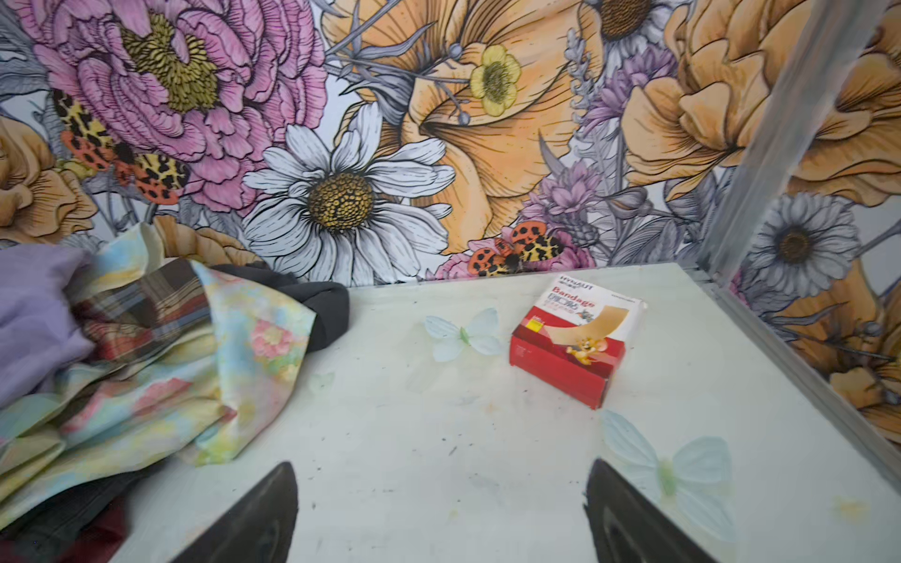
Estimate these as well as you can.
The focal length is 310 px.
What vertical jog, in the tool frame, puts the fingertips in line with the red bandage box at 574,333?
Down: 10.2 centimetres
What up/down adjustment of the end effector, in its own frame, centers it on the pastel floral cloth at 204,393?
Down: 14.6 centimetres
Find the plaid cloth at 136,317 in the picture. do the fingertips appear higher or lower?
Lower
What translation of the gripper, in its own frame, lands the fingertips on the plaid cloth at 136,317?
Left: 34.1 centimetres, down: 9.2 centimetres and forward: 25.0 centimetres
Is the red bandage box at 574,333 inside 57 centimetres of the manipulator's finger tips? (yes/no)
Yes
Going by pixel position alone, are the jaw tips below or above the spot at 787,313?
Below
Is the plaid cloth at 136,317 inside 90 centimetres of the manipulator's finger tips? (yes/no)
Yes
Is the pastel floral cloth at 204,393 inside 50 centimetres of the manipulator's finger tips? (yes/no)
Yes
